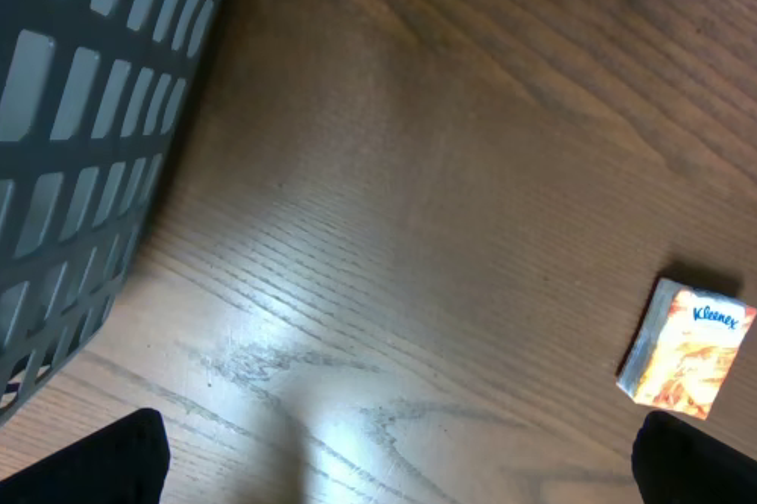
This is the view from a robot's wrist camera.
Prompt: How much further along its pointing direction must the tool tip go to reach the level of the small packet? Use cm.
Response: 16.7 cm

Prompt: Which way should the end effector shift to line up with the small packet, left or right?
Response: Right

